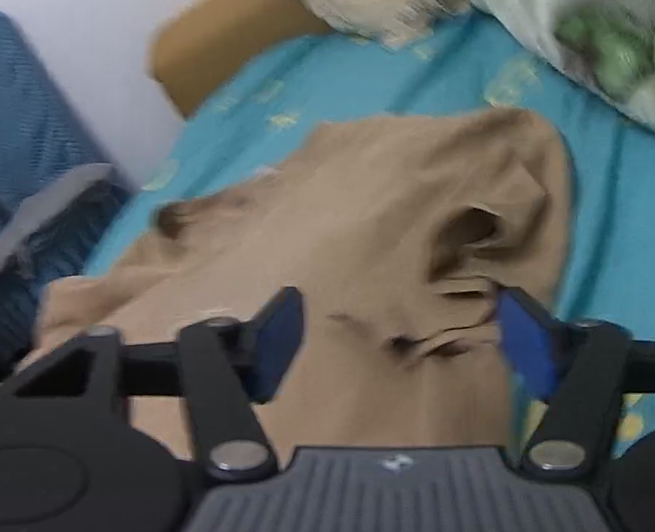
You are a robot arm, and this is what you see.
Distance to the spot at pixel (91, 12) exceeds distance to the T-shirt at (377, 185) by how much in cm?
70

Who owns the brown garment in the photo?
Can't tell from the photo.

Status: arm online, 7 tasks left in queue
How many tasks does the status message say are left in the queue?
There are 7 tasks left in the queue.

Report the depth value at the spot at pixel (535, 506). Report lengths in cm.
5

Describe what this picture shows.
A black gripper with blue pads on its fingers is held over a rumpled brown garment lying on a turquoise cloth with yellow patterns.

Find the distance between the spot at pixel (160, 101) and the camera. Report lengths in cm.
120

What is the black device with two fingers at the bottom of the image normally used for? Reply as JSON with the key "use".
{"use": "gripping and picking up objects"}

